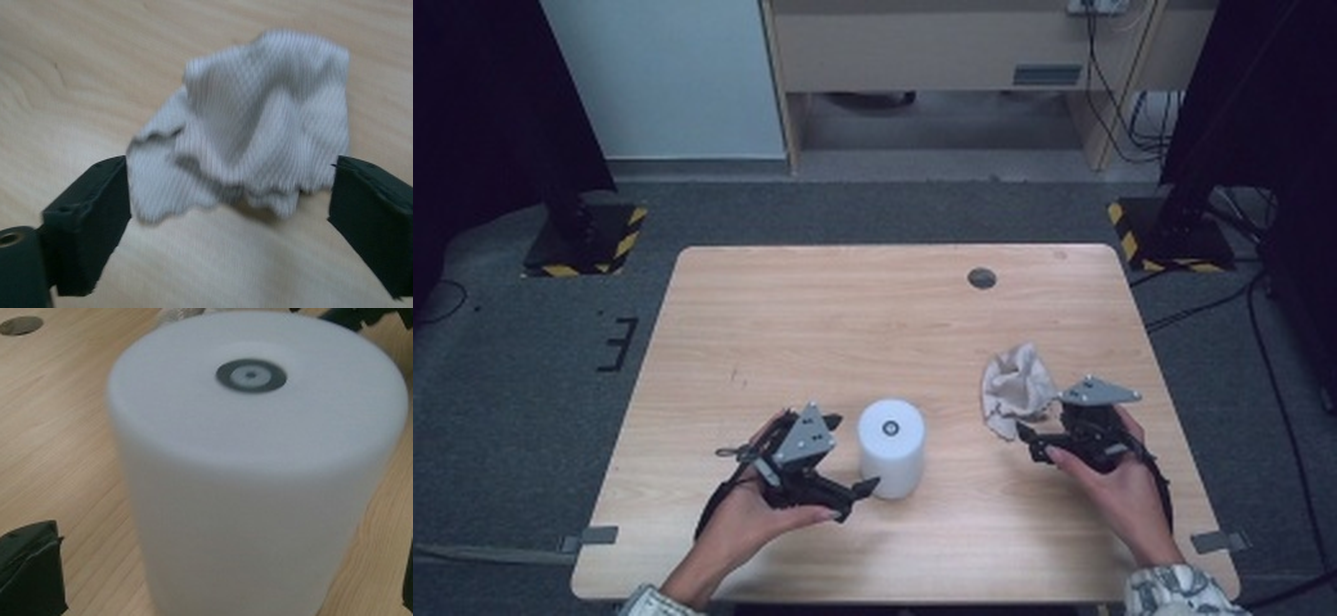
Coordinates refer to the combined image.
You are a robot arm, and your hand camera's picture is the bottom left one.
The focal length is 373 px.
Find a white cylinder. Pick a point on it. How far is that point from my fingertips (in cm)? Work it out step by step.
Where the fingertips would meet: pixel (223, 538), depth ≈ 11.4 cm
White cylinder: pixel (258, 479), depth ≈ 8.8 cm
Forward = object depth - fingertip depth = 8.8 - 11.4 = -2.6 cm
Right of the fingertips ≈ 0.6 cm
Down from the fingertips ≈ -1.5 cm
Distance = √(forward² + right² + down²) = √((-2.6)² + 0.6² + (-1.5)²) = 3.1 cm
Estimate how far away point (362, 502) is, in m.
0.11
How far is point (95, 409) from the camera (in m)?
0.30
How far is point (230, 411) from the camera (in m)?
0.10
